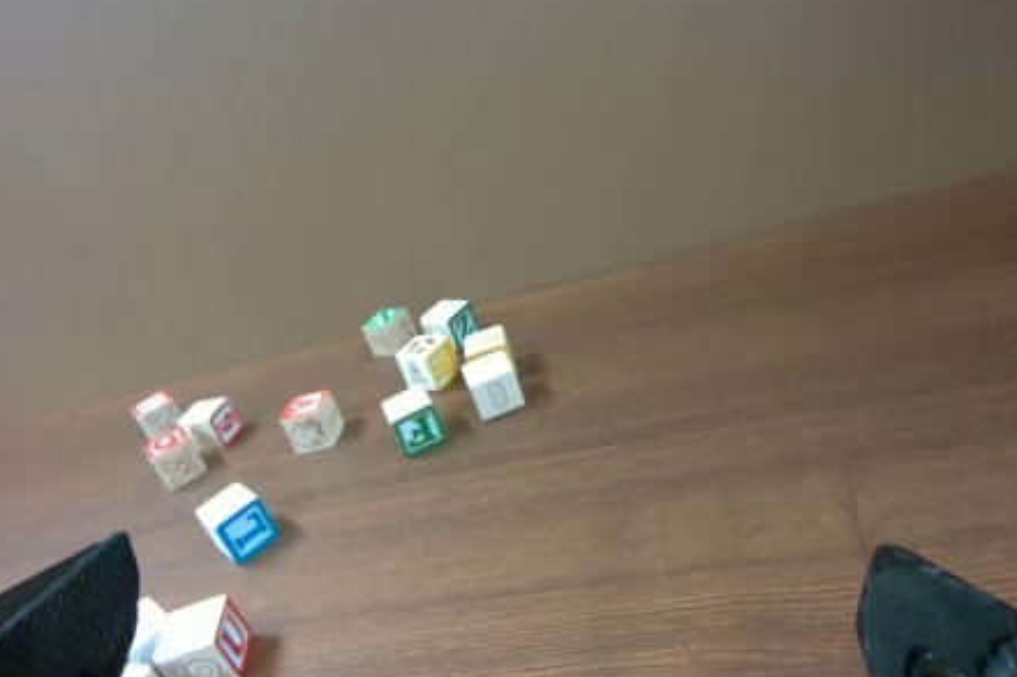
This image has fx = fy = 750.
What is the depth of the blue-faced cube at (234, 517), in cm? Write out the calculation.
Physical span ~ 4.2 cm
Edge pixels: (218, 493), (258, 552)
Span in the image = sqrt((258 - 218)**2 + (552 - 493)**2) = 71 px
Distance = focal length * physical span / span in the image = 750 * 4.2 / 71 = 44.4 cm
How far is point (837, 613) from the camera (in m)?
0.284
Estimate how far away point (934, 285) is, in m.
0.449
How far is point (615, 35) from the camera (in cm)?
54.0
